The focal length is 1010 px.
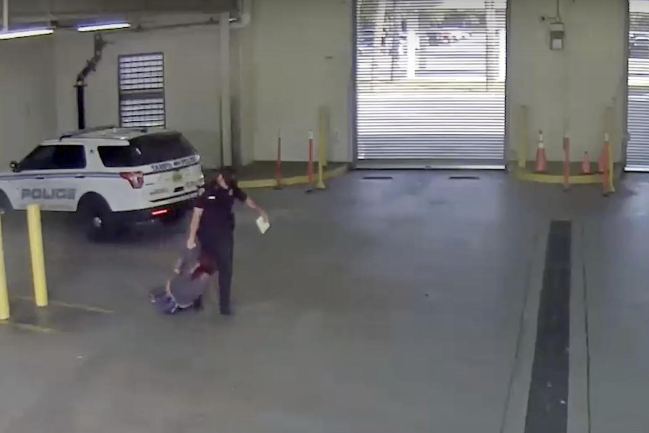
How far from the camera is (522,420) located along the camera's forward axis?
710cm

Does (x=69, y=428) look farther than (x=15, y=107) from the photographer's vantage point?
No

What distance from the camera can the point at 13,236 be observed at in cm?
1482

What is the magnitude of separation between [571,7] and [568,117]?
86.7 inches

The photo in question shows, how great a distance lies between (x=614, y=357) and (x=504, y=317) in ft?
4.97

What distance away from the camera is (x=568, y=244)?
13.4 meters

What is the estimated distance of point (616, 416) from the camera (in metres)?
7.14

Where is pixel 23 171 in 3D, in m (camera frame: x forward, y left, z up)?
(14.79, 4.40, 0.66)

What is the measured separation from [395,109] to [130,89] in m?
5.73

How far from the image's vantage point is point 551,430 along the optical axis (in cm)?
691

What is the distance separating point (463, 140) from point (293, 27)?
433cm

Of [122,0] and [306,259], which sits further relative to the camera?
[122,0]

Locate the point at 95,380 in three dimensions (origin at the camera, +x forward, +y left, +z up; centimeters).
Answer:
(807, 182, -131)

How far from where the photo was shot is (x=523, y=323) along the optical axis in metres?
9.55

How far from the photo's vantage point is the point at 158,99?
21.6 meters

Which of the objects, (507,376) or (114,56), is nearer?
(507,376)

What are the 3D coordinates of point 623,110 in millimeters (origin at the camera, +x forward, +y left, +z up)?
(20312, -5998, 2125)

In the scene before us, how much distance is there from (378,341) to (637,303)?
2.92 meters

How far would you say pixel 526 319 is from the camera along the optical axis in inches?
382

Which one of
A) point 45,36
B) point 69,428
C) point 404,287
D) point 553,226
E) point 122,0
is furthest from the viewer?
point 45,36

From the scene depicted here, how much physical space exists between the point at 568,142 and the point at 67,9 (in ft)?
29.7

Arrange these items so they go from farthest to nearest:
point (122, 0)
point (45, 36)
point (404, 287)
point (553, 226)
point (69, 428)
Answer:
point (45, 36) → point (122, 0) → point (553, 226) → point (404, 287) → point (69, 428)

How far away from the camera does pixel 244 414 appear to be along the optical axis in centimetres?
729
